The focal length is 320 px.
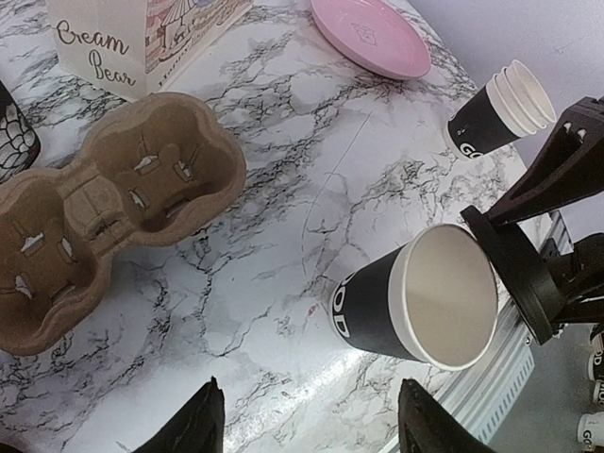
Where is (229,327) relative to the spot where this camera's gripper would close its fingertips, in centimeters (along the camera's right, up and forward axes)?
(-5.7, -1.5, 12.6)

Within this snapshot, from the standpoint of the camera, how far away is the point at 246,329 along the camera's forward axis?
223 mm

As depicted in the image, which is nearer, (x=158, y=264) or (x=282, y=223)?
(x=158, y=264)

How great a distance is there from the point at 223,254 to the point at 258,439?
0.14m

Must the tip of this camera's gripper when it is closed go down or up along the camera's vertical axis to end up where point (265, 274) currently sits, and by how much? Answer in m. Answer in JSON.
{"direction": "up", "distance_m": 0.022}

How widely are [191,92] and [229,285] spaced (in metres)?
0.18

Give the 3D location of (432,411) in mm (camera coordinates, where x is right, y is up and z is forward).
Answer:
(32, -46, 70)

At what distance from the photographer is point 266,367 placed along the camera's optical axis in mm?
220

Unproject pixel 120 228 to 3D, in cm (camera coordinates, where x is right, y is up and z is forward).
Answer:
(-11.4, 0.3, 17.1)

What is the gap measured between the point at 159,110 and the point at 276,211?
0.401ft

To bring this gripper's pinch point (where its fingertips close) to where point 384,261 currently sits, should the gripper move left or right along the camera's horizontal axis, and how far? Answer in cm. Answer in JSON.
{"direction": "right", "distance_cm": 4.7}

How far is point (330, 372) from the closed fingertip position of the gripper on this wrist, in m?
0.16

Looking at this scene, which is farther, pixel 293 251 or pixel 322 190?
pixel 322 190

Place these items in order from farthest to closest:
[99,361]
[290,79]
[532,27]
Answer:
[532,27] > [290,79] > [99,361]

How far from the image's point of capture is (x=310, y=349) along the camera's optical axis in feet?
0.78

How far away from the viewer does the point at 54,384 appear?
0.502 feet

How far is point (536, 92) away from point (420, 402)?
39.9 cm

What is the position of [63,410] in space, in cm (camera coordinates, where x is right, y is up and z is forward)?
(-16.8, -12.1, 15.0)

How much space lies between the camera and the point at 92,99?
21.8 cm

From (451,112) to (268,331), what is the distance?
16.14 inches

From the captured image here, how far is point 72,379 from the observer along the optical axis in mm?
160

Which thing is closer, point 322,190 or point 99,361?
point 99,361

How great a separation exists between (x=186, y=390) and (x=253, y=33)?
360mm

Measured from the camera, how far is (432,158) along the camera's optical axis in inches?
14.56

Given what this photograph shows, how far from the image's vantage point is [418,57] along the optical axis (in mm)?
416

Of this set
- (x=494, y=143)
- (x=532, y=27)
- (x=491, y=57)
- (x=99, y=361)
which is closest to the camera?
(x=99, y=361)

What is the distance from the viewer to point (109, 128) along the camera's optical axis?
180 mm
